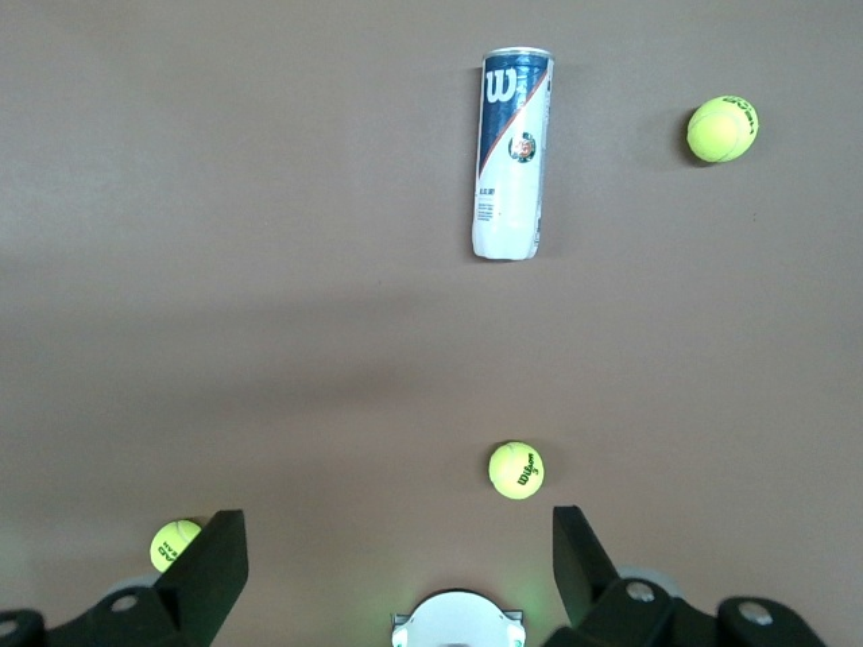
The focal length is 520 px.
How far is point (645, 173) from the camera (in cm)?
60.4
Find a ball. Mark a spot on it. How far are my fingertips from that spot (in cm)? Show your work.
Where the fingertips would meet: pixel (400, 515), depth: about 16.4 cm
Ball: pixel (723, 127), depth: about 53.7 cm
Ahead = object depth - fingertip depth = 53.7 - 16.4 = 37.3 cm
Right of the fingertips: about 31.1 cm
Down from the fingertips: about -26.6 cm
Total distance = sqrt(ahead^2 + right^2 + down^2) = sqrt(37.3^2 + 31.1^2 + (-26.6)^2) = 55.4 cm
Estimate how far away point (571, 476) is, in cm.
69.1
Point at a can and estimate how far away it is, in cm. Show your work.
Pixel: (517, 73)
Edge pixels: (504, 260), (519, 47)
Size in pixels = sqrt((519 - 504)^2 + (260 - 47)^2) = 214 px
Actual size: about 21.1 cm
Depth = focal length * actual size / size in pixels = 520 * 21.1 / 214 = 51.3 cm
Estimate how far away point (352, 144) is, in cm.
60.7
